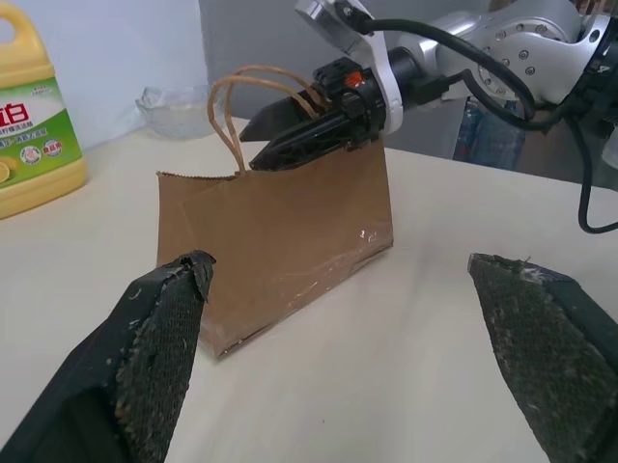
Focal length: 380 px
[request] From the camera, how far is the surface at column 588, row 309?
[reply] 6.8 centimeters.
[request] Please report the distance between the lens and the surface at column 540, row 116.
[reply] 24.5 centimeters.
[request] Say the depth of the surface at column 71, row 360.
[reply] 6.1 centimeters.
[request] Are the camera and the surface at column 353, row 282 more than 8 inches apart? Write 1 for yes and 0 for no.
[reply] 1
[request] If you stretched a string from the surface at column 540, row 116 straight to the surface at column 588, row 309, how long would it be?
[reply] 22.3 centimeters.
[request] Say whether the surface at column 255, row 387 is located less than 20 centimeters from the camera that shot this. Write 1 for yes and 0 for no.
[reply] 0
